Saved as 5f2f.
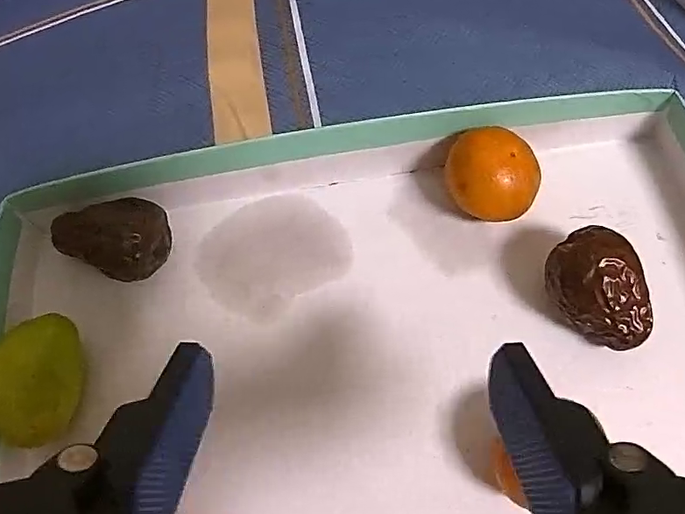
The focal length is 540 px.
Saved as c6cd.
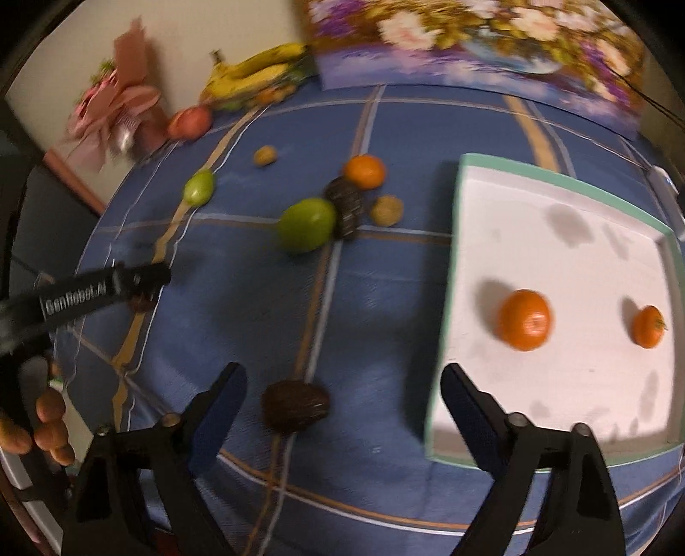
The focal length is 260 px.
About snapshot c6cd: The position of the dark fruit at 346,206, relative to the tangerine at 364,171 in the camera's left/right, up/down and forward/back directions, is 1.6 centimetres left, 3.8 centimetres down and 1.5 centimetres back.
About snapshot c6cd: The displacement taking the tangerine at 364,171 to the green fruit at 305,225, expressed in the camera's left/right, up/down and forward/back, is 4.6 centimetres left, 5.5 centimetres down and 2.1 centimetres back.
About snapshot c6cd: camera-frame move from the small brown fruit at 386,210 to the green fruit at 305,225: 6.1 centimetres left, 1.4 centimetres down and 0.9 centimetres back
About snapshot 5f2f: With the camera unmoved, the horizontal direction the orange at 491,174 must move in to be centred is left.
